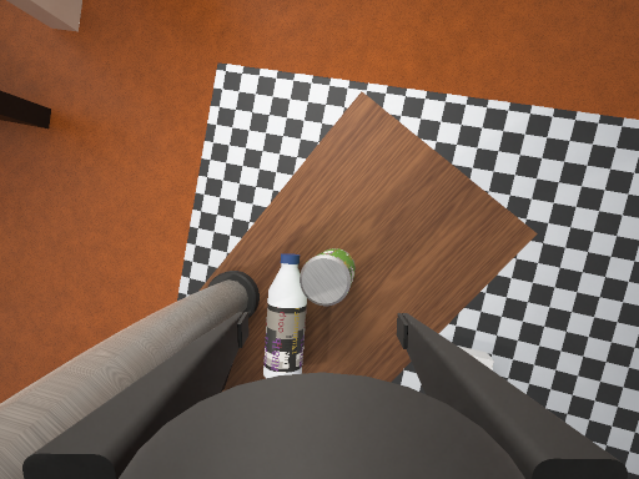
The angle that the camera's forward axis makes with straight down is 10°.
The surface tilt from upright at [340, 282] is 89°.
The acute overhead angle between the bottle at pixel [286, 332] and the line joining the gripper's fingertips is 86°.
